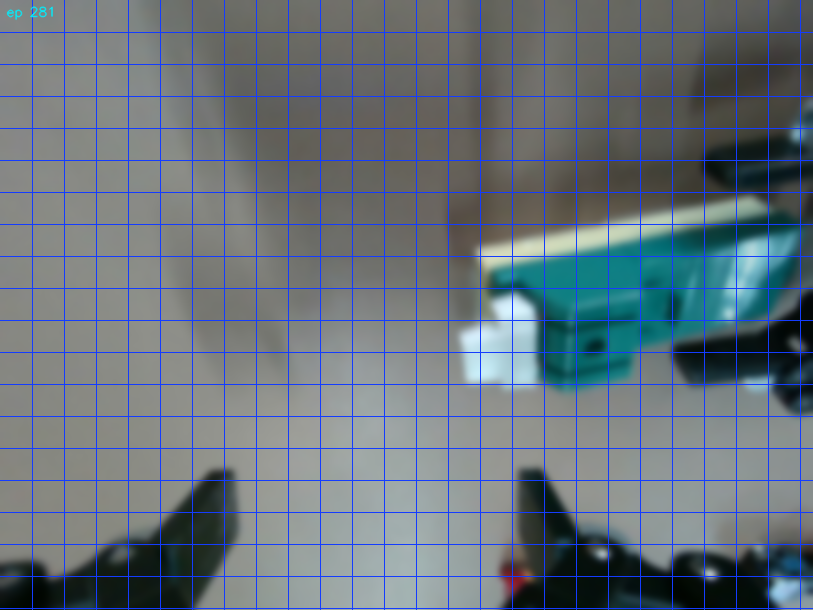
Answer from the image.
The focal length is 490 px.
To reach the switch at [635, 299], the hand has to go right.
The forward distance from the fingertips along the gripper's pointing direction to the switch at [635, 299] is 0.3 in.
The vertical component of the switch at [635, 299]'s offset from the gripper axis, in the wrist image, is 2.4 in up.
